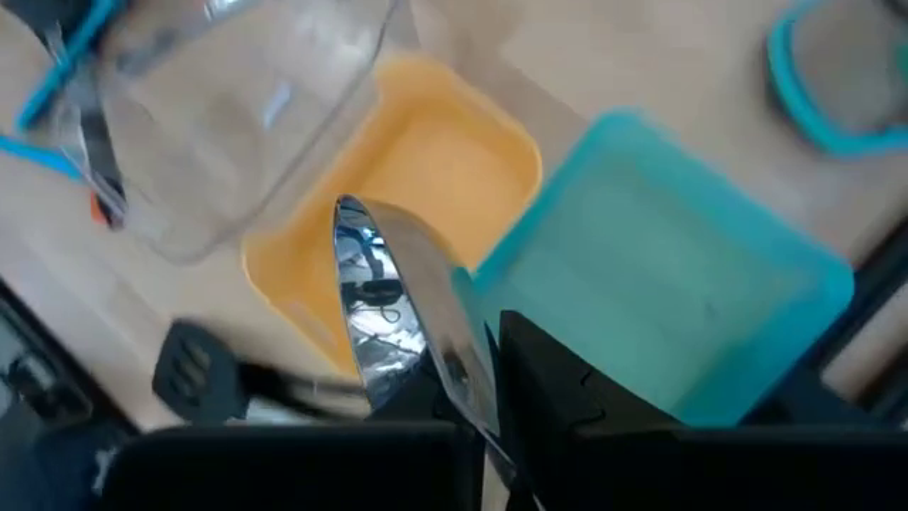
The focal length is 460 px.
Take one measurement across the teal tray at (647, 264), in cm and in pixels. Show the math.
True size ≈ 20.7 cm
Edge pixels: (536, 201), (781, 375)
Size in the image = sqrt((781 - 536)^2 + (375 - 201)^2) = 301 px
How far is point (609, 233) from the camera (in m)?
0.362
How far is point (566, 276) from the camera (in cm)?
36.6
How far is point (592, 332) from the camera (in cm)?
35.9
